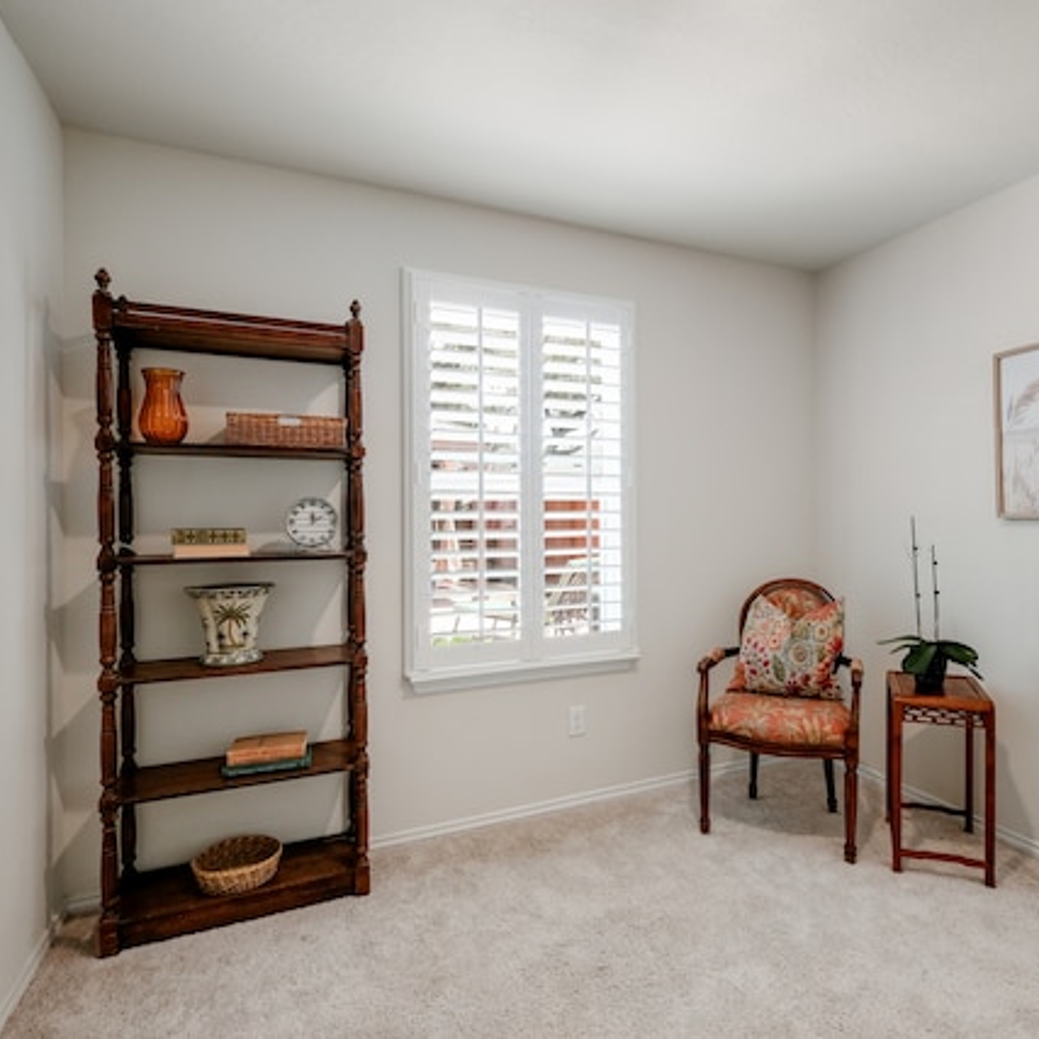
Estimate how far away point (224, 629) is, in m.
2.30
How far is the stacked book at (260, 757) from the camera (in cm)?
233.0
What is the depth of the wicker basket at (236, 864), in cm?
233.0
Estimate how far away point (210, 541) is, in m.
2.25
